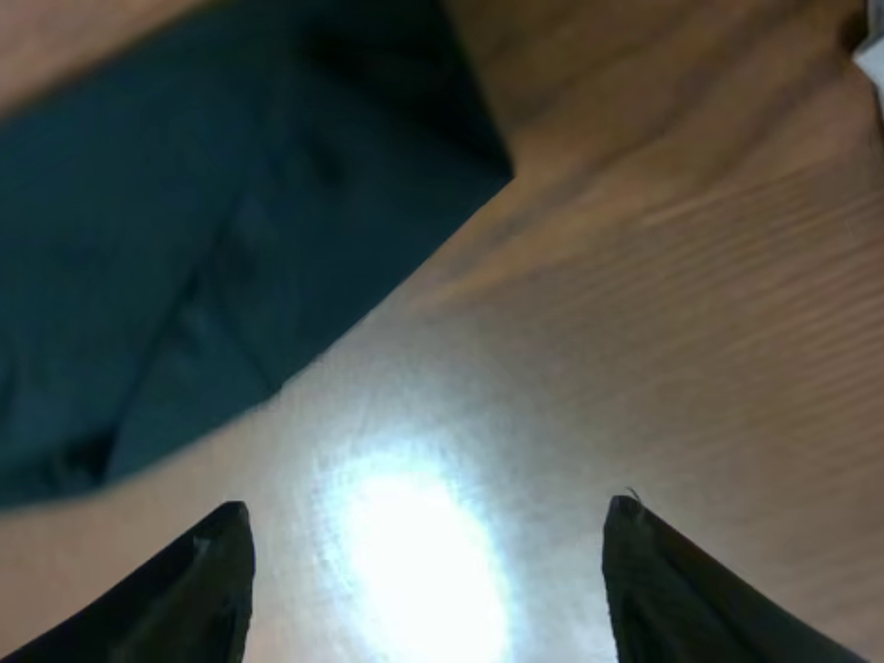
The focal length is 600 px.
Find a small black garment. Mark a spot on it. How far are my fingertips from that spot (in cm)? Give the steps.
Where the fingertips would meet: pixel (422, 548), depth ~ 9.5 cm
Small black garment: pixel (124, 260), depth ~ 18.8 cm
Forward = object depth - fingertip depth = 18.8 - 9.5 = 9.3 cm
Right of the fingertips ~ -9.4 cm
Down from the fingertips ~ -5.6 cm
Straight-line distance = sqrt(forward**2 + right**2 + down**2) = sqrt(9.3**2 + (-9.4)**2 + (-5.6)**2) = 14.4 cm
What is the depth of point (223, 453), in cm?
20.7
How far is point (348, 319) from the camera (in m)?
0.192
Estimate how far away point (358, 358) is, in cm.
19.5
